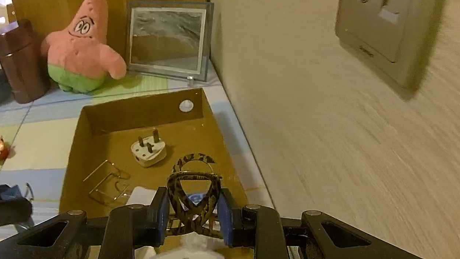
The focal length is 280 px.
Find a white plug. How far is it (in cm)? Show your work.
Location: (149, 150)
Edges: (134, 157), (163, 141)
Apparent size = √((163 − 134)² + (157 − 141)²) = 33 px
Physical size ≈ 5.2 cm
Distance = focal length × physical size ÷ apparent size = 280 × 5.2 ÷ 33 = 44.1 cm
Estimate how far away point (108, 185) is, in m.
0.40
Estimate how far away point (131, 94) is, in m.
0.60
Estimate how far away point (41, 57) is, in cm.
60.8
